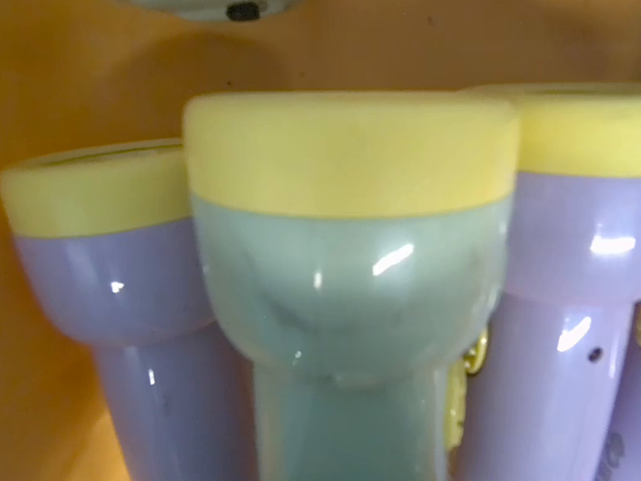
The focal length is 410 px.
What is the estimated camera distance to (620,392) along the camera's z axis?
0.090m

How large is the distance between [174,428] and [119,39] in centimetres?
7.6

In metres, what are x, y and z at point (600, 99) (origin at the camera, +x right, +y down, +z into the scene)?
(0.040, -0.019, 0.056)

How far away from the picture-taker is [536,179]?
0.196 ft

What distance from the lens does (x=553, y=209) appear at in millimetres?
60

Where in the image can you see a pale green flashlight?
(352, 310)

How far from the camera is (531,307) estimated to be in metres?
0.073

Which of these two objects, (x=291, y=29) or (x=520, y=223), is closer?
(x=520, y=223)

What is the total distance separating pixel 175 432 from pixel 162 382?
11 millimetres

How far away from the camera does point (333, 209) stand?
50 mm

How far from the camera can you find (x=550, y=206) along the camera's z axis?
0.198 ft

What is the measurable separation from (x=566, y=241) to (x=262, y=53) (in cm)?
7.4

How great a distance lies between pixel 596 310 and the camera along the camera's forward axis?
7.0 centimetres

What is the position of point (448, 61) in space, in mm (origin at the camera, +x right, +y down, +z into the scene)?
(30, -39, 96)

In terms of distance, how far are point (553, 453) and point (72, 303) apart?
9.7cm

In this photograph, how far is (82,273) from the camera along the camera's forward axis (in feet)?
0.240

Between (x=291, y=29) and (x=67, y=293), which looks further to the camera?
(x=291, y=29)
